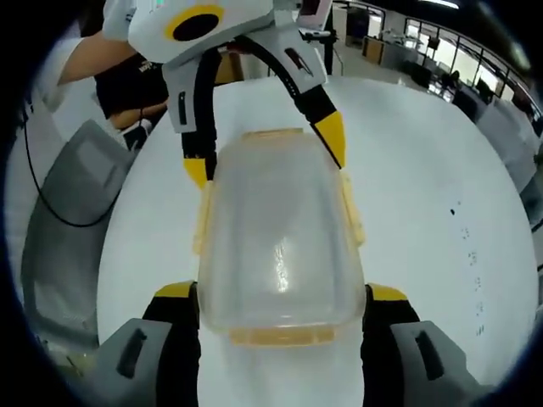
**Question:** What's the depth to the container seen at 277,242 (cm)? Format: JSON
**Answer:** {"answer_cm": 11.3}

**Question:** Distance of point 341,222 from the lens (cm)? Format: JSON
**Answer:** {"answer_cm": 11.7}

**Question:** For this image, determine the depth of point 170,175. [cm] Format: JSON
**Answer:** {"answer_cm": 25.5}

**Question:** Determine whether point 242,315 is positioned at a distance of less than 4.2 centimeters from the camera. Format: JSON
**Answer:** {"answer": false}

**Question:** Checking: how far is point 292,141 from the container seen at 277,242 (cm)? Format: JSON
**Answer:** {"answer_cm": 10.3}

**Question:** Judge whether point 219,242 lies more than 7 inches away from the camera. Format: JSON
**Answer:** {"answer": false}

